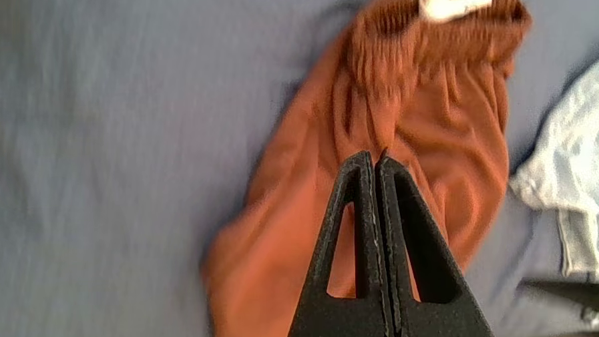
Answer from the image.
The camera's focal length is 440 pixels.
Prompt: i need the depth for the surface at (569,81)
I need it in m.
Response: Approximately 0.507 m.

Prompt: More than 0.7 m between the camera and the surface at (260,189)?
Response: nope

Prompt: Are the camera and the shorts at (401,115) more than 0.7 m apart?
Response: nope

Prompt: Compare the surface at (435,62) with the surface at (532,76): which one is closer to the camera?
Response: The nearer one is the surface at (435,62).

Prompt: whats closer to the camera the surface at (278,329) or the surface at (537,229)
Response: The surface at (278,329), it seems.

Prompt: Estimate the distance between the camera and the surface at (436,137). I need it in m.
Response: Close to 0.336 m.

